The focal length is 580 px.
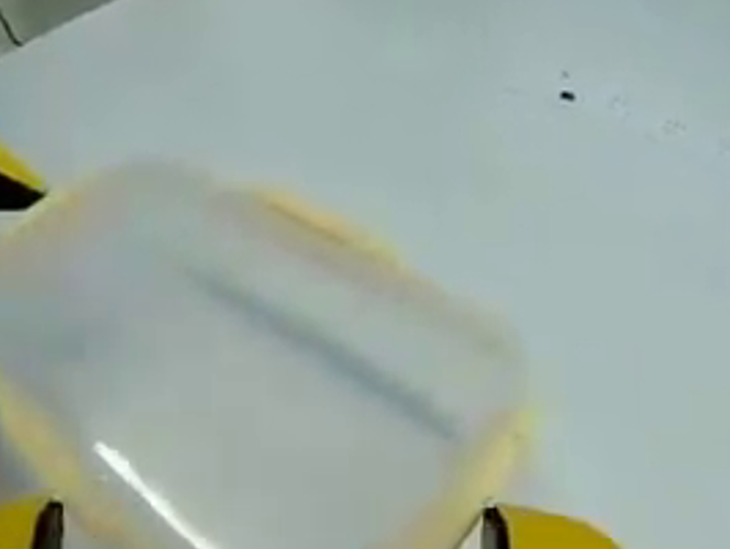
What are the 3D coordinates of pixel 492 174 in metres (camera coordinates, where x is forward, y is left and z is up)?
(0.320, -0.074, 0.055)

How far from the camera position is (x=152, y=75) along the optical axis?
0.411 m

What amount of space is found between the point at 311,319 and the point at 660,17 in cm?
49.9

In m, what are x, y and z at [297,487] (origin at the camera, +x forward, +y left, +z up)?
(0.198, 0.022, -0.077)

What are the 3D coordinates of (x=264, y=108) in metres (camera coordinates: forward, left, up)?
(0.370, 0.065, 0.111)

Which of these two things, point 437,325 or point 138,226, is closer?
point 437,325

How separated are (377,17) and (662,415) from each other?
401 mm

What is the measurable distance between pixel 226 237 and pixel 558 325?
0.167 m

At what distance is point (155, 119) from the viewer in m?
0.365

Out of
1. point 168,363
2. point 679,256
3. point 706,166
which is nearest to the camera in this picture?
point 168,363

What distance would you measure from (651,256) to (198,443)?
0.234 m

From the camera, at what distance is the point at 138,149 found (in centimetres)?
34.2

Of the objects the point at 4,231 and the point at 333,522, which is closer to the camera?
the point at 333,522

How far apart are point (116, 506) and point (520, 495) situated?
147 mm

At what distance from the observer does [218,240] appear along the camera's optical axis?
285 mm

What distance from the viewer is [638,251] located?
27.9 centimetres

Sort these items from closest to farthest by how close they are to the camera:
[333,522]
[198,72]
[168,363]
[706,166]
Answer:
[333,522] < [168,363] < [706,166] < [198,72]

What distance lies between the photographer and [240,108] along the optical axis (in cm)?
37.0

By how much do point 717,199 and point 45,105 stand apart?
1.591 ft

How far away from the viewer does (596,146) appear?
340 mm

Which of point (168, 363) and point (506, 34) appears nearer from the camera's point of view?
point (168, 363)

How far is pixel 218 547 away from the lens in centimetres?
18.1

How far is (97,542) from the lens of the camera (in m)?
0.178
